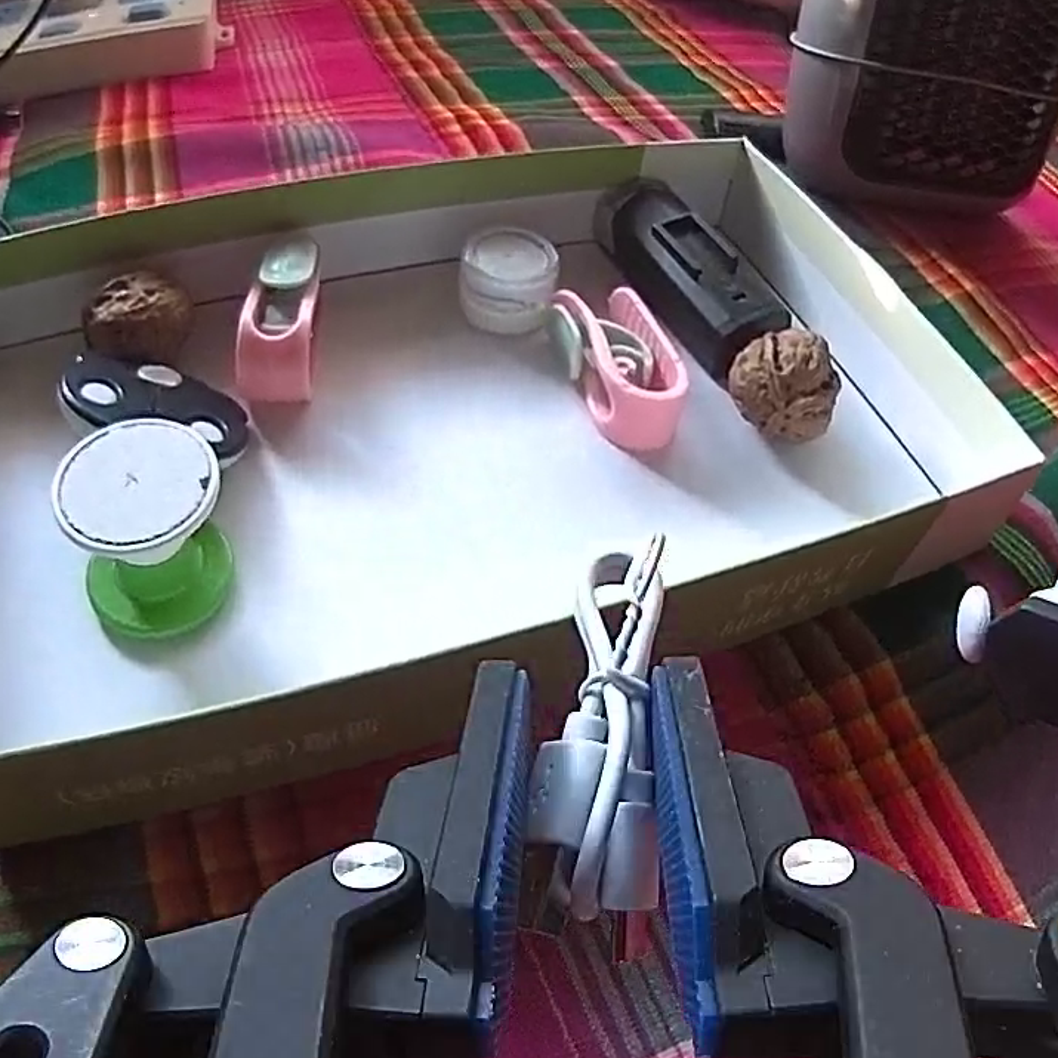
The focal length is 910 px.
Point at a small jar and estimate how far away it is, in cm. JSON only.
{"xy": [509, 280], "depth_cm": 23.7}
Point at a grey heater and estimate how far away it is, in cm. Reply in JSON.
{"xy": [943, 43], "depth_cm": 28.0}
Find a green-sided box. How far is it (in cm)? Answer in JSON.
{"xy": [351, 724], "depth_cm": 14.6}
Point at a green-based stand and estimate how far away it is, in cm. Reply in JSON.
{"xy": [144, 509], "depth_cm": 15.3}
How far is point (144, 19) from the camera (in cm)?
32.5
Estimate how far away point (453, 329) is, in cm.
24.7
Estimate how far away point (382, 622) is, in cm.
18.3
